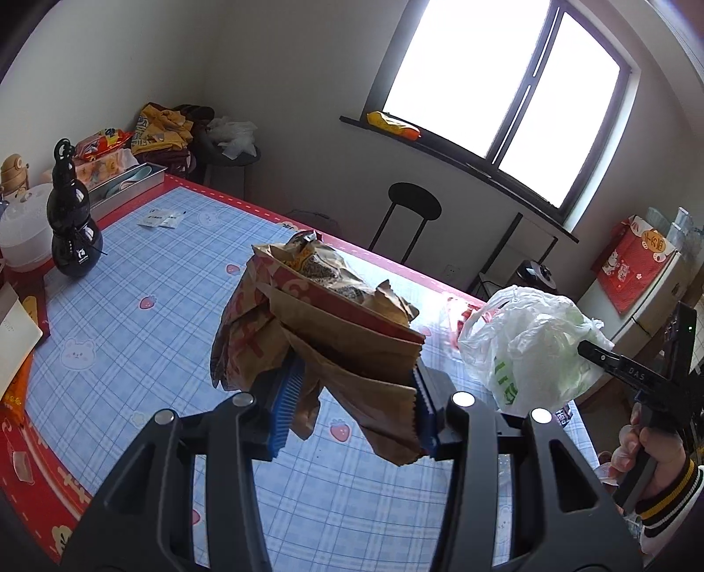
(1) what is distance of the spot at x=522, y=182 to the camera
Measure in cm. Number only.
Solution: 129.4
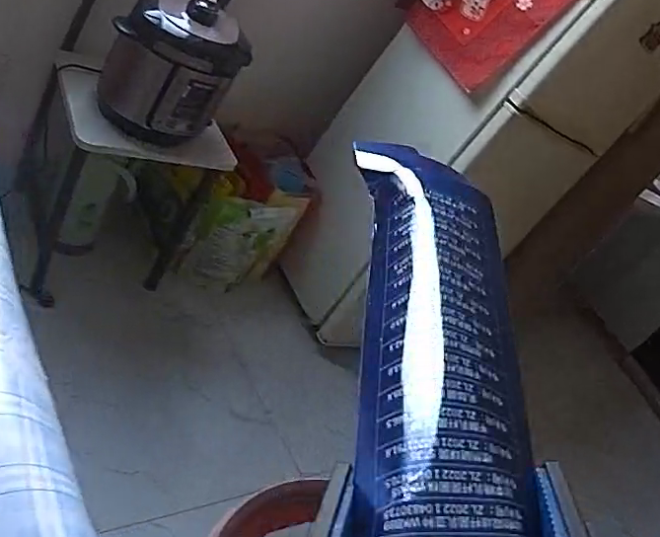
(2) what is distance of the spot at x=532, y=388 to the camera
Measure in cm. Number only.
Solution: 223.4
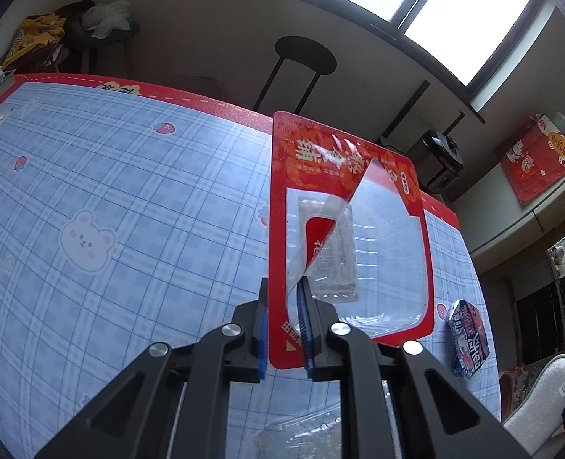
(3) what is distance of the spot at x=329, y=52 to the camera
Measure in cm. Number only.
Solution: 65.5
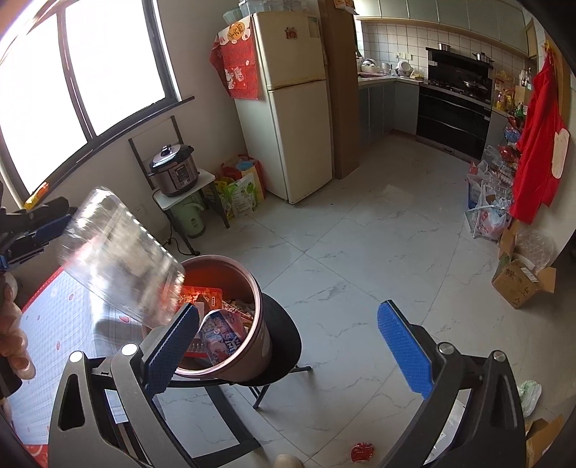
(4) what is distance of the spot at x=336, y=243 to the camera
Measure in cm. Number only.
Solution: 135.0
